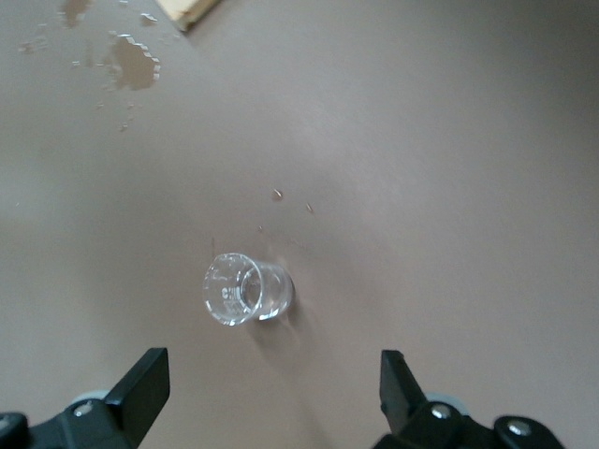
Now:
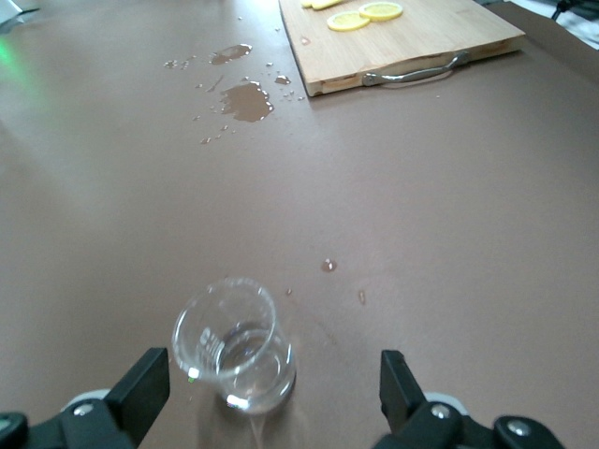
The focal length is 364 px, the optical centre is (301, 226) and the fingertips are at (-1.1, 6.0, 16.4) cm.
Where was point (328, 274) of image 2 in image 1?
[279, 202]
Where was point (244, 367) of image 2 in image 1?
[260, 297]
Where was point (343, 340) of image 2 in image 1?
[312, 245]
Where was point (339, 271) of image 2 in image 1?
[286, 196]
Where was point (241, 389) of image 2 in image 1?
[265, 305]
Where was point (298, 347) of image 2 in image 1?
[284, 263]
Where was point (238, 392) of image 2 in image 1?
[264, 309]
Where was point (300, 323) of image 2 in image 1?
[278, 246]
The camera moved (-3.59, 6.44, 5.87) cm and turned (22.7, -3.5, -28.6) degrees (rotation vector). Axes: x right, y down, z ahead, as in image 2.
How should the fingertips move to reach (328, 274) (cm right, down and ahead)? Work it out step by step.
Match in image 1: (279, 202)
Lens distortion: small
Without the rotation = (279, 202) rotated by (-22.7, 3.5, 28.6) degrees = (278, 342)
Shift in y = 342 - 274 = 68 px
Pixels from centre = 342 - 226 = 116 px
Depth = (focal length * move down - pixels from centre * move ahead) / shift = (364 * 6.44 - 116 * 5.87) / 68 = (2344.16 - 680.92) / 68 = 1663.24 / 68 = 24.5 cm
Right of the camera = (x - centre x) * depth / focal length = (328 - 301) * 24.5 / 364 = 1.8 cm
Down from the camera = (y - centre y) * depth / focal length = (274 - 226) * 24.5 / 364 = 3.2 cm
From the fingertips = (right, down, depth) - fingertips = (1.8, 3.2, 24.5) - (-1.1, 6.0, 16.4) = (2.9, -2.8, 8.1) cm
Between the fingers? no
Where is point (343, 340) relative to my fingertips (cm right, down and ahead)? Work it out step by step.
Match in image 1: (312, 245)
Lens distortion: small
Without the rotation = (312, 245) rotated by (-22.7, 3.5, 28.6) degrees = (286, 404)
Shift in y = 404 - 340 = 64 px
Pixels from centre = 404 - 226 = 178 px
Depth = (focal length * move down - pixels from centre * move ahead) / shift = (364 * 6.44 - 178 * 5.87) / 64 = (2344.16 - 1044.86) / 64 = 1299.3 / 64 = 20.3 cm
Right of the camera = (x - centre x) * depth / focal length = (343 - 301) * 20.3 / 364 = 2.3 cm
Down from the camera = (y - centre y) * depth / focal length = (340 - 226) * 20.3 / 364 = 6.4 cm
From the fingertips = (right, down, depth) - fingertips = (2.3, 6.4, 20.3) - (-1.1, 6.0, 16.4) = (3.4, 0.4, 3.9) cm
Between the fingers? no
